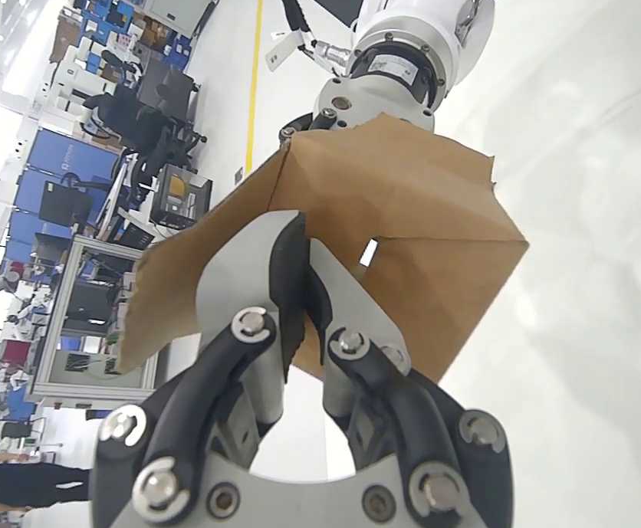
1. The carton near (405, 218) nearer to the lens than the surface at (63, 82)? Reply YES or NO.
YES
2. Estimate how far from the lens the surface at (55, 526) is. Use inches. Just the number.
188.0
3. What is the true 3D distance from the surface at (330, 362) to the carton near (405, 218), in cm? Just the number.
6.4
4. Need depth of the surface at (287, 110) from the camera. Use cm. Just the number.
236.9
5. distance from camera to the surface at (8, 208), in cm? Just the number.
590.5
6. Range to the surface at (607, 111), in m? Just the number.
0.354
